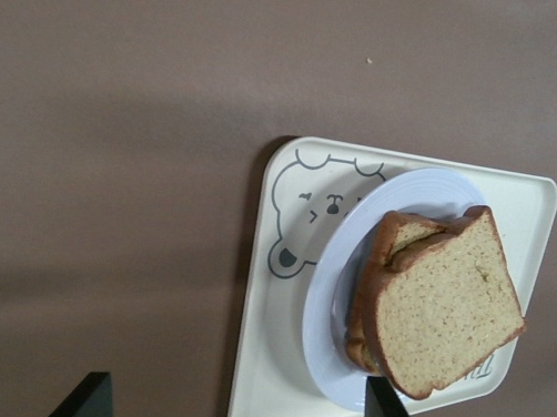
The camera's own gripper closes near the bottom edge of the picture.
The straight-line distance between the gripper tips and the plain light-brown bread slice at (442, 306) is 8.5 inches.
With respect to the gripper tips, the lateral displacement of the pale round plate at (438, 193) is 6.0 inches to the right.
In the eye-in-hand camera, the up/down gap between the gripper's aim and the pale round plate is 3.1 inches up.
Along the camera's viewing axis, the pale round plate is 13.9 inches out.
